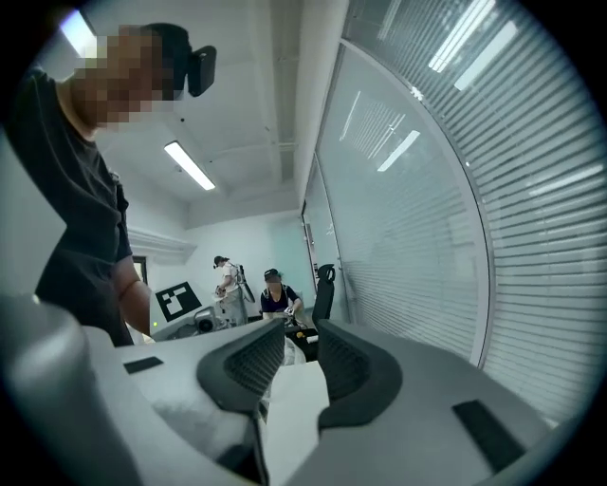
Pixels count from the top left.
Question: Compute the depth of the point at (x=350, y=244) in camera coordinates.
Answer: About 101.8 cm from the camera.

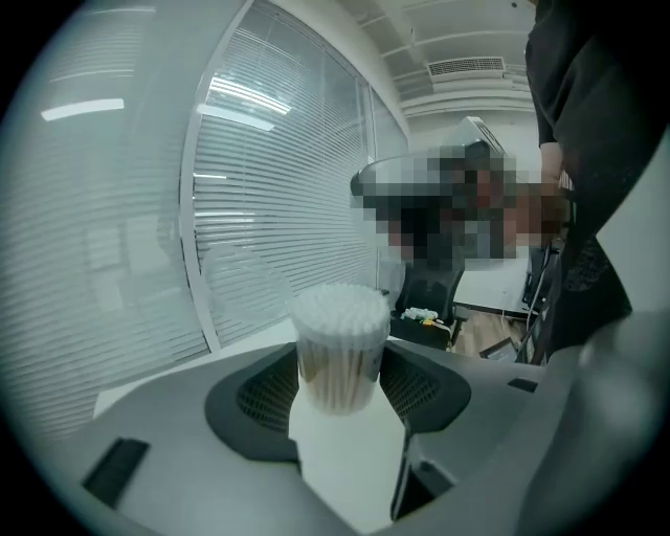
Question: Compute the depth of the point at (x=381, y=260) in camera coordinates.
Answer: About 121.4 cm from the camera.

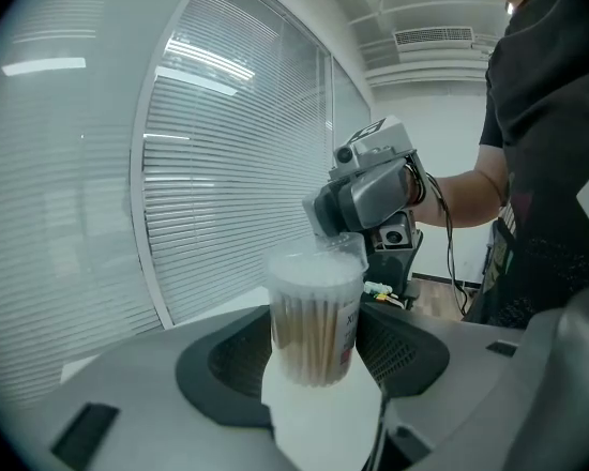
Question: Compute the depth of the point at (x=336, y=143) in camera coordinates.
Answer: About 105.0 cm from the camera.

